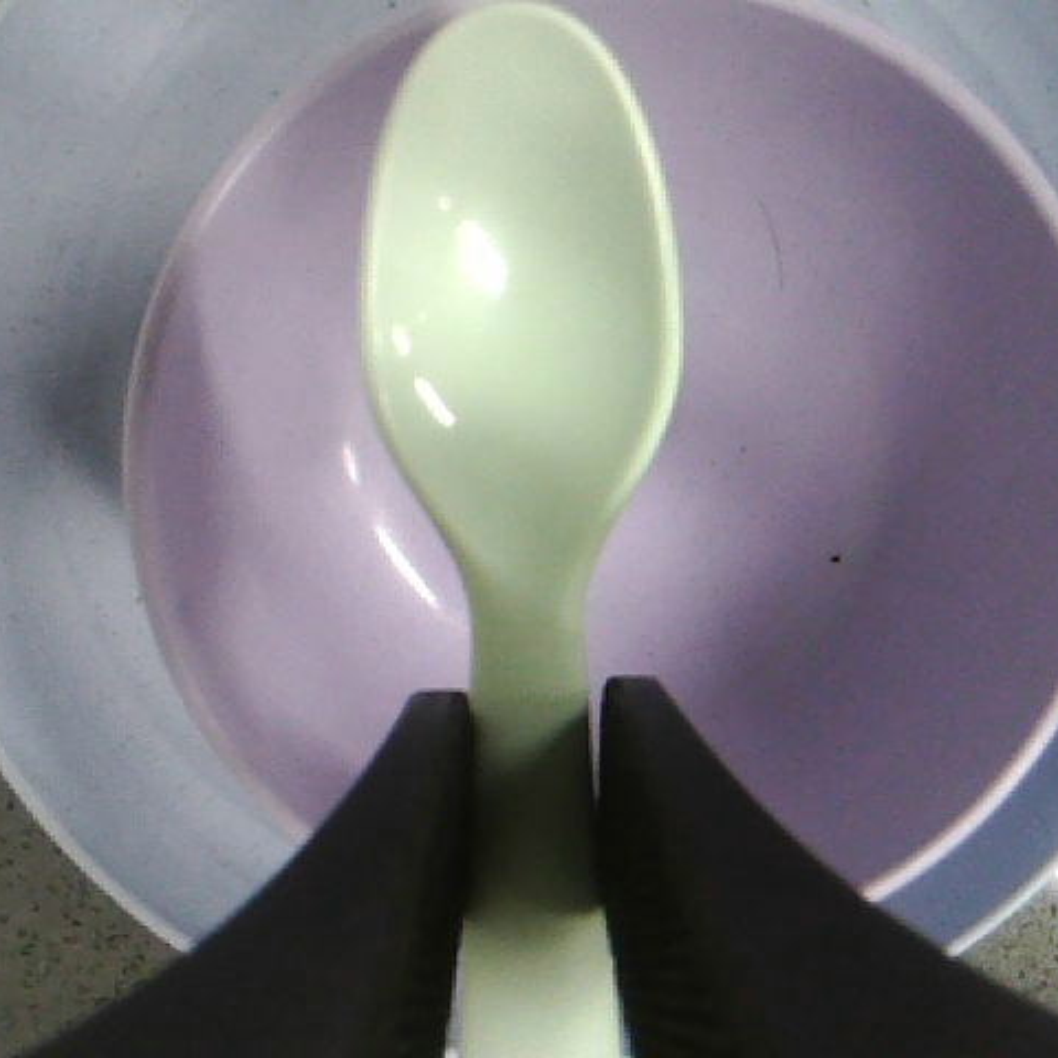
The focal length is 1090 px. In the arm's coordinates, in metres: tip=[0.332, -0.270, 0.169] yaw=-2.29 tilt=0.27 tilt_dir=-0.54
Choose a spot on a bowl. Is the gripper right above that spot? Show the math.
Bowl: pixel (907, 508)
Where the gripper would land: (531, 755)
Error right in the picture ≈ 0.057 m
Error up in the picture ≈ 0.022 m
Picture right, in the arm's axes = (cos(yaw), sin(yaw)) = (cos(-2.29), sin(-2.29)) = (-0.659, -0.752)
Picture up, in the arm's axes = (-sin(yaw), cos(yaw)) = (0.752, -0.659)
Move = error right × picture right + error up × picture up = 0.057 × (-0.659, -0.752) + 0.022 × (0.752, -0.659) = (-0.021, -0.057) m
Goal = tip + move = (0.332, -0.270) + (-0.021, -0.057) = (0.311, -0.327) m
Length of the move = √((-0.021)² + (-0.057)²) = 0.061 m
Lined up (within 0.02 m)? 0.061 ≥ 0.02, so no
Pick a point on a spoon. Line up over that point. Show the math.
Spoon: pixel (521, 397)
Where the gripper would land: (531, 755)
Error right in the picture ≈ -0.002 m
Error up in the picture ≈ 0.039 m
Picture right, in the arm's axes = (cos(yaw), sin(yaw)) = (cos(-2.29), sin(-2.29)) = (-0.659, -0.752)
Picture up, in the arm's axes = (-sin(yaw), cos(yaw)) = (0.752, -0.659)
Move = error right × picture right + error up × picture up = -0.002 × (-0.659, -0.752) + 0.039 × (0.752, -0.659) = (0.031, -0.024) m
Goal = tip + move = (0.332, -0.270) + (0.031, -0.024) = (0.363, -0.294) m
Length of the move = √(0.031² + (-0.024)²) = 0.039 m
Lined up already (within 0.02 m)? 0.039 ≥ 0.02, so no
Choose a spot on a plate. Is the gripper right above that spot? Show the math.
Plate: pixel (3, 331)
Where the gripper would land: (531, 755)
Error right in the picture ≈ -0.095 m
Error up in the picture ≈ 0.047 m
Picture right, in the arm's axes = (cos(yaw), sin(yaw)) = (cos(-2.29), sin(-2.29)) = (-0.659, -0.752)
Picture up, in the arm's axes = (-sin(yaw), cos(yaw)) = (0.752, -0.659)
Move = error right × picture right + error up × picture up = -0.095 × (-0.659, -0.752) + 0.047 × (0.752, -0.659) = (0.098, 0.040) m
Goal = tip + move = (0.332, -0.270) + (0.098, 0.040) = (0.430, -0.230) m
Length of the move = √(0.098² + 0.040²) = 0.106 m
Lined up (within 0.02 m)? 0.106 ≥ 0.02, so no
